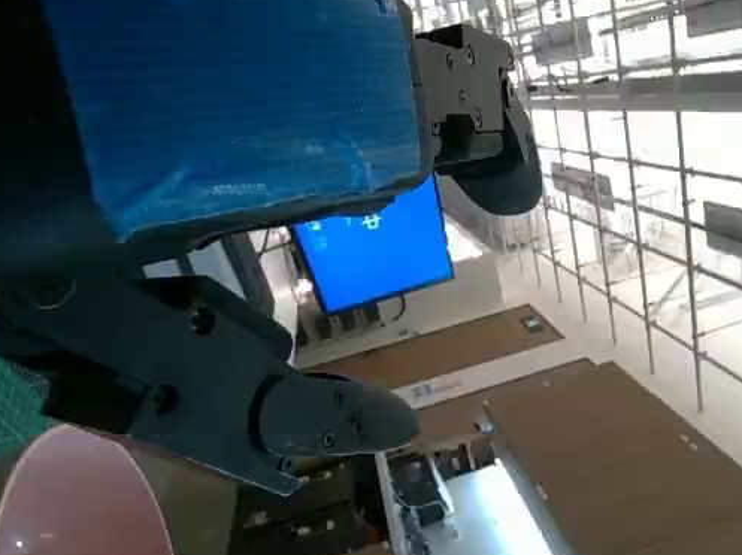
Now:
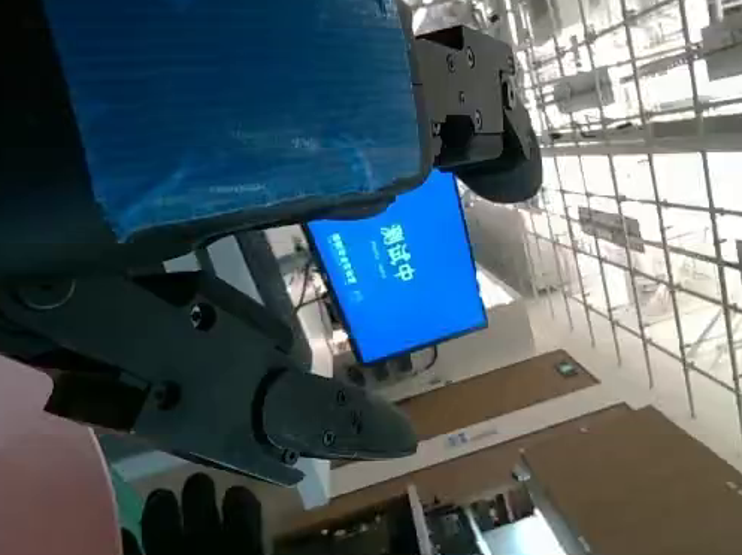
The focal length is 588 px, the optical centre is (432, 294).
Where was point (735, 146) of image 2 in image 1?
[709, 106]
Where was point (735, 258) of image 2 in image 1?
[702, 219]
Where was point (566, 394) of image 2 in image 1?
[531, 349]
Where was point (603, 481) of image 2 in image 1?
[563, 433]
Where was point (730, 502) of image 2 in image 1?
[682, 454]
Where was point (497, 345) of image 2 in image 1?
[466, 298]
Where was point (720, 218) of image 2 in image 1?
[690, 179]
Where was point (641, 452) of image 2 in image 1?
[600, 406]
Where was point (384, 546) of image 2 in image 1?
[347, 493]
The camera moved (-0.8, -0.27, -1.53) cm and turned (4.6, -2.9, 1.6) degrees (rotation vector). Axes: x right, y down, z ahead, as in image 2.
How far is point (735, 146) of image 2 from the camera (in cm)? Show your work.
Match in image 1: (709, 106)
Lens distortion: small
With the camera's turn undone = (709, 106) rotated by (-4.6, 2.9, -1.6) degrees = (735, 145)
Parallax in y = 145 − 146 = -1 px, too small to triangulate
Estimated depth ≈ 303.3 cm
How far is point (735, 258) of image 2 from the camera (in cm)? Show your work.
Match in image 1: (702, 219)
Lens distortion: small
With the camera's turn undone = (702, 219) rotated by (-4.6, 2.9, -1.6) degrees = (735, 257)
Parallax in y = 257 − 258 = -1 px, too small to triangulate
Estimated depth ≈ 326.4 cm
